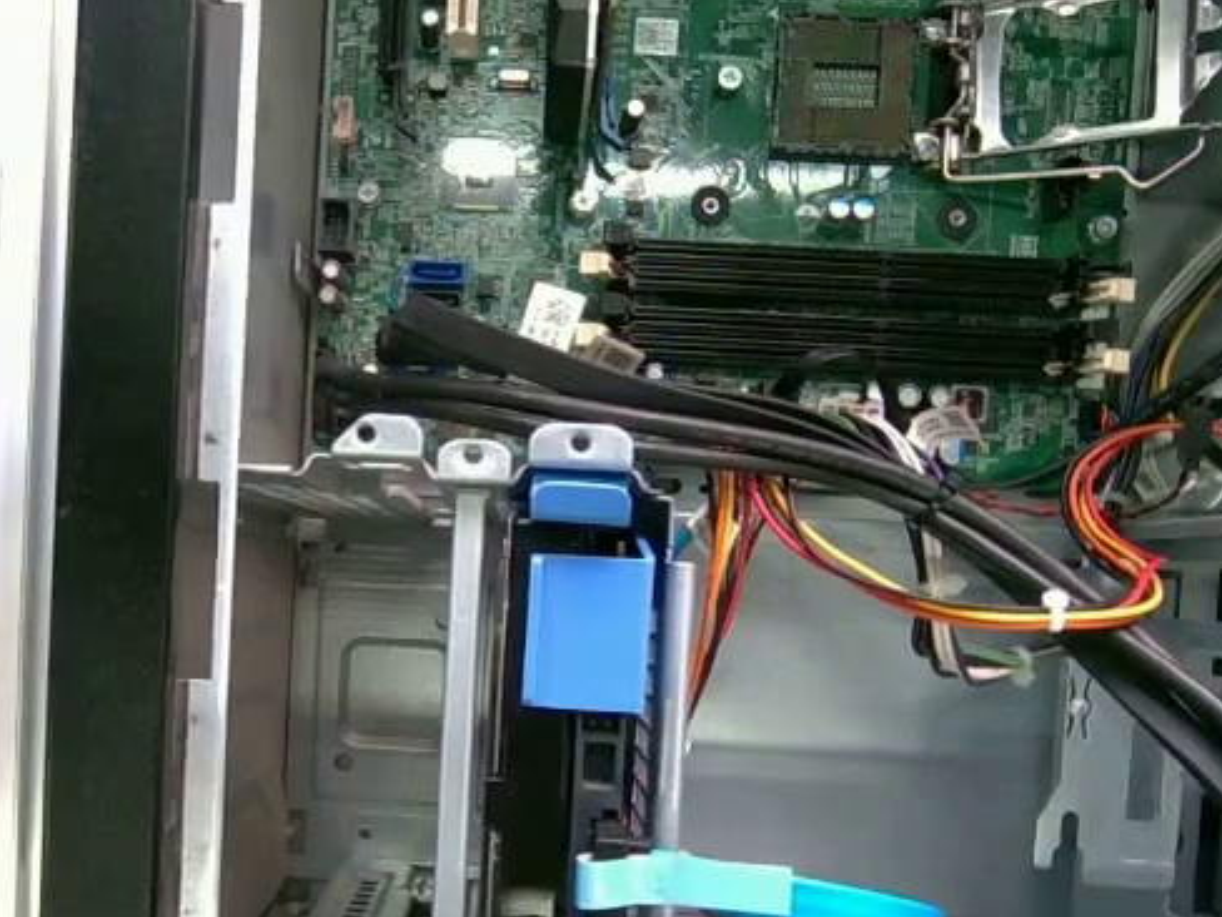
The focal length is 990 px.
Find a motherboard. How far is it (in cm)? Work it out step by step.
Location: (682, 186)
Edges: (323, 170), (1117, 256)
Size in the image = sqrt((1117 - 323)^2 + (256 - 170)^2) = 799 px
Physical size ≈ 24.5 cm
Distance = focal length * physical size / size in the image = 990 * 24.5 / 799 = 30.4 cm
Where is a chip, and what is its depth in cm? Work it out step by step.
Location: (842, 103)
Edges: (778, 85), (913, 93)
Size in the image = sqrt((913 - 778)^2 + (93 - 85)^2) = 135 px
Physical size ≈ 4.1 cm
Distance = focal length * physical size / size in the image = 990 * 4.1 / 135 = 30.1 cm
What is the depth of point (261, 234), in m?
0.246
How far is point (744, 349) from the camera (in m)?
0.297
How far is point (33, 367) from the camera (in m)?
0.330
